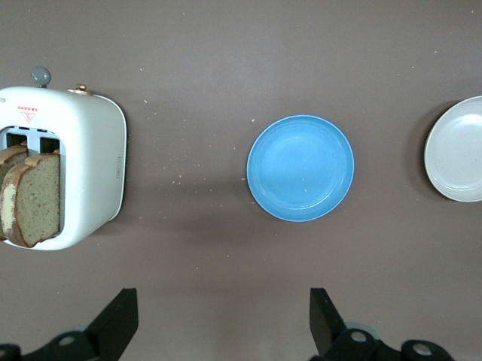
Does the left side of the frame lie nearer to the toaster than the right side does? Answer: Yes.
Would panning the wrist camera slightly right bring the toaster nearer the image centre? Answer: No.
